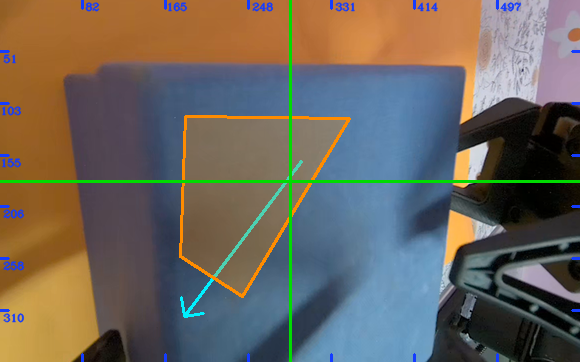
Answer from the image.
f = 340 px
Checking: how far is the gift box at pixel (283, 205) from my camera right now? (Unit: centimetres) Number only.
8.3
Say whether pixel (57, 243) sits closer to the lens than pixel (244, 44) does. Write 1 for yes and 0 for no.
1
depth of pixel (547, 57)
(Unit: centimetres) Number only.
55.2
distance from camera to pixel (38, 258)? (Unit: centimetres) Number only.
11.2
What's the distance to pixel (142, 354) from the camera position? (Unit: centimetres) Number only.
8.1
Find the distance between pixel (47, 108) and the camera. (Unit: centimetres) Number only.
10.4
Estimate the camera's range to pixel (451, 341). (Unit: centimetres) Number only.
9.0
